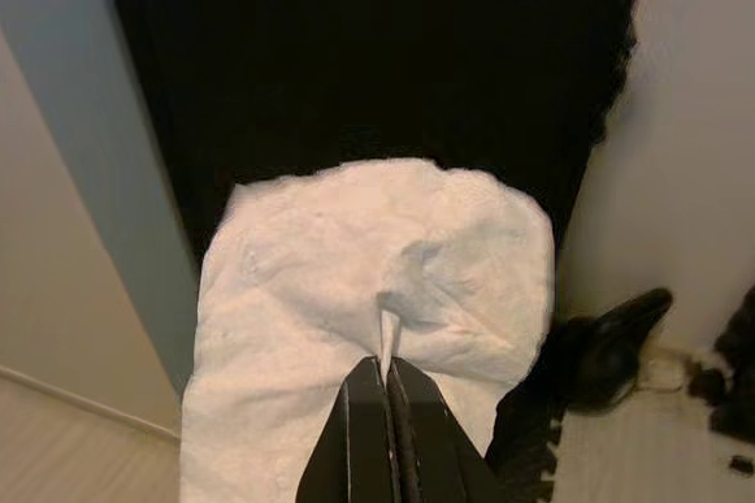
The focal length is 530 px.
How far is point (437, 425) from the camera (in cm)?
8.6
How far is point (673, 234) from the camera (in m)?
0.842
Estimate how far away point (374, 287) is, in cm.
12.0
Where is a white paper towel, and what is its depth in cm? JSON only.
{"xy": [355, 260], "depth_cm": 12.5}
